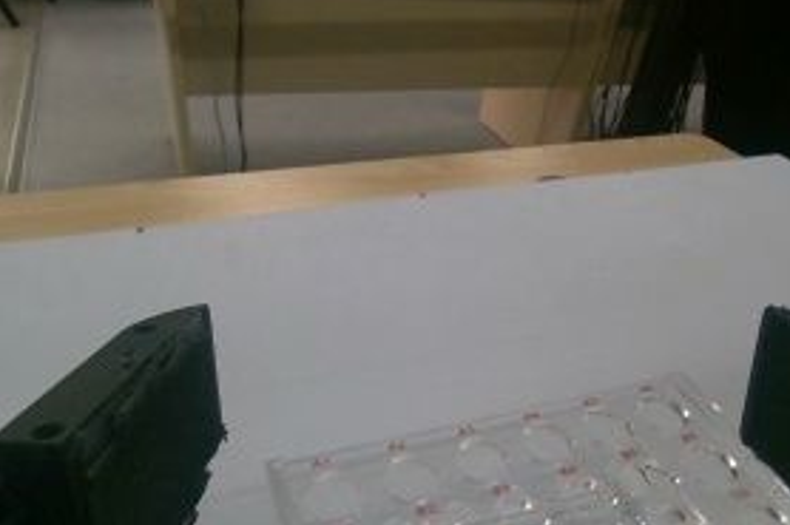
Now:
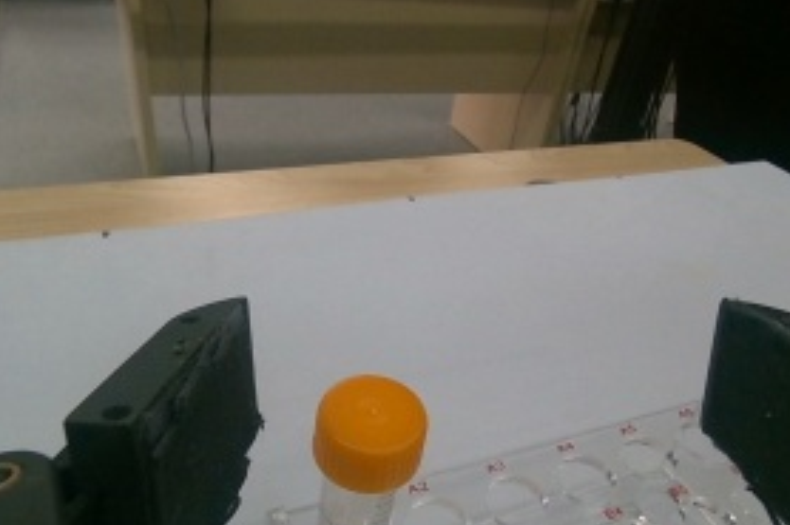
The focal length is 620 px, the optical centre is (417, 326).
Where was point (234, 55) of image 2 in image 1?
[265, 55]
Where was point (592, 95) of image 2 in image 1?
[621, 87]
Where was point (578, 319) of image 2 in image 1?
[575, 308]
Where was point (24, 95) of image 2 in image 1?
[67, 97]
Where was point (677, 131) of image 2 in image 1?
[706, 124]
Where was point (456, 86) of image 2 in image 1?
[482, 82]
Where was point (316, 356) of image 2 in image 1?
[327, 340]
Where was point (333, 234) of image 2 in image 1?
[348, 229]
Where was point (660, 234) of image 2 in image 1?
[664, 227]
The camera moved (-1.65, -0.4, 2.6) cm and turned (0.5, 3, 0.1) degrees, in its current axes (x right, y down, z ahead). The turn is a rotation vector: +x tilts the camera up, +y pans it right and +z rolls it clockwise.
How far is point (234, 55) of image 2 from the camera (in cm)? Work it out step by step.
Match in image 1: (265, 55)
Lens distortion: small
Without the rotation = (265, 55) rotated by (-0.5, -3, -0.1) degrees = (230, 58)
Parallax in x = 230 - 234 = -4 px, too small to triangulate
Depth ≈ 142.8 cm
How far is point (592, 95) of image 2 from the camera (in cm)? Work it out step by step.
Match in image 1: (621, 87)
Lens distortion: small
Without the rotation = (621, 87) rotated by (-0.5, -3, -0.1) degrees = (585, 97)
Parallax in x = 585 - 592 = -7 px, too small to triangulate
Depth ≈ 180.2 cm
